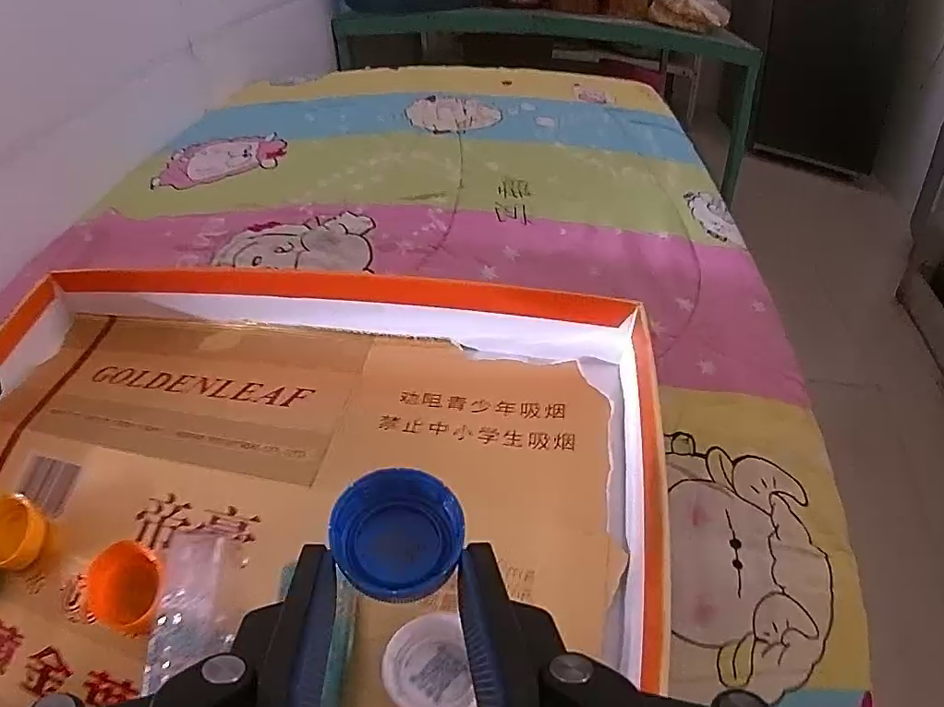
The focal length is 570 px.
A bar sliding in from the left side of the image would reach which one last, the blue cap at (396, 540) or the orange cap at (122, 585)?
the blue cap
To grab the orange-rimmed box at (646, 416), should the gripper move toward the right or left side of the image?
right
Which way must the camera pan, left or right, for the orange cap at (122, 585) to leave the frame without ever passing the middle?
right
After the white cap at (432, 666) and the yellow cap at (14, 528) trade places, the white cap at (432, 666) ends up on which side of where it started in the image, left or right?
left
